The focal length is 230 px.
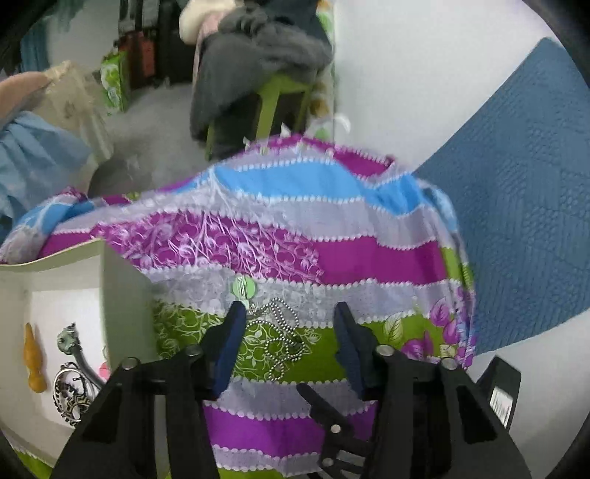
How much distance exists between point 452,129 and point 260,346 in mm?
483

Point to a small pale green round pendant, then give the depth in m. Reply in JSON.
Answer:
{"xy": [242, 286], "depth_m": 0.228}

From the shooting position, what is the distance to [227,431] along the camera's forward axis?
157 mm

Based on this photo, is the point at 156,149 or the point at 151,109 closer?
the point at 156,149

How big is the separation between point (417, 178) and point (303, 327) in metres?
0.327

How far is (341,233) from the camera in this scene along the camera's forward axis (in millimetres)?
300

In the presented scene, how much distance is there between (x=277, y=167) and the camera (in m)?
0.312

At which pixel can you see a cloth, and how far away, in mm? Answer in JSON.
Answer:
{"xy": [332, 254], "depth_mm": 287}

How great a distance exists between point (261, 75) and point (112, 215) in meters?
0.452

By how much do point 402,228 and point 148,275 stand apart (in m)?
0.366

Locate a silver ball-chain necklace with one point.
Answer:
(284, 338)

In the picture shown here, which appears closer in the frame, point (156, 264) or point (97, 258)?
point (97, 258)

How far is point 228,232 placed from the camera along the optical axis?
249 millimetres

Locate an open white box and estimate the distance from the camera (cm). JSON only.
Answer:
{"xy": [125, 294], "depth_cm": 13.1}

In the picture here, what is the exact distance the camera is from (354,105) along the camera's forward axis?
1.948 ft

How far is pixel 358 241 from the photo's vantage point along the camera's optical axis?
292mm

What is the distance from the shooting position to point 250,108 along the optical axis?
0.654 m

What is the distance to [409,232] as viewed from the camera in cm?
33.7

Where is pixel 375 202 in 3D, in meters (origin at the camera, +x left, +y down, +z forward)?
(-0.133, -0.069, 0.332)

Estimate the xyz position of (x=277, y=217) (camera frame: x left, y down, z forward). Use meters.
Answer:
(0.015, -0.036, 0.279)

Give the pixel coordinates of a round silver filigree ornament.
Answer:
[69, 390]
